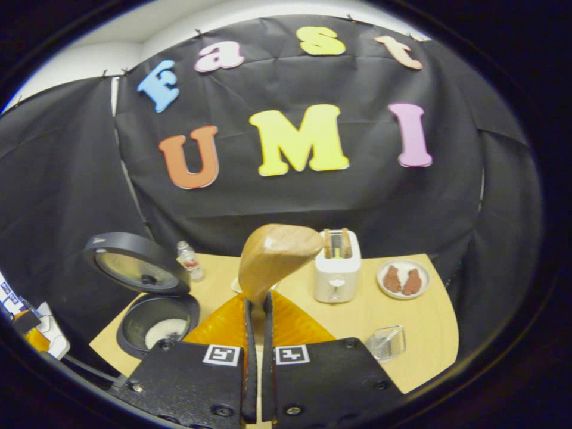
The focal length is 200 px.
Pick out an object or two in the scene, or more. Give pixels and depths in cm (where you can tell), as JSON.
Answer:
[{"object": "wooden spoon", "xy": [278, 253], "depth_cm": 8.7}, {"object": "tabletop", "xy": [421, 334]}]

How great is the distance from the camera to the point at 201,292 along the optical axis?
60.9 centimetres

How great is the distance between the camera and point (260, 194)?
80.4cm

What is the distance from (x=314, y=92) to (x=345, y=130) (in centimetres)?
22.1

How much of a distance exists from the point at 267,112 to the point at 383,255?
0.89 m

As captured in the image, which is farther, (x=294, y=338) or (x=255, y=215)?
(x=255, y=215)

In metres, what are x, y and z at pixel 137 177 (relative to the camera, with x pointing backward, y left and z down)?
(-0.719, 0.714, -0.214)

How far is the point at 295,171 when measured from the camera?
2.482 ft

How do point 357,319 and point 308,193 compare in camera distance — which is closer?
point 357,319

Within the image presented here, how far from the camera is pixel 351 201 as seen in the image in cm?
75.4

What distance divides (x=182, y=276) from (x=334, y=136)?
28.67 inches

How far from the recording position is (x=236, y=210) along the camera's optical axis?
0.83 metres

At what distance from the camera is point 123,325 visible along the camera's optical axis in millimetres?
262

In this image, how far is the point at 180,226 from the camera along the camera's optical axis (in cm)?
86.0

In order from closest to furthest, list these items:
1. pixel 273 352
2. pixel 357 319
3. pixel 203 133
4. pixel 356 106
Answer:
pixel 273 352 → pixel 357 319 → pixel 356 106 → pixel 203 133

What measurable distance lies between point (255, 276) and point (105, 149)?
1.09m

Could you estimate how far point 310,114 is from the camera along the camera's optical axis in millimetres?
666

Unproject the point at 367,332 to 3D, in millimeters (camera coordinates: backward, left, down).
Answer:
(-396, -242, 356)
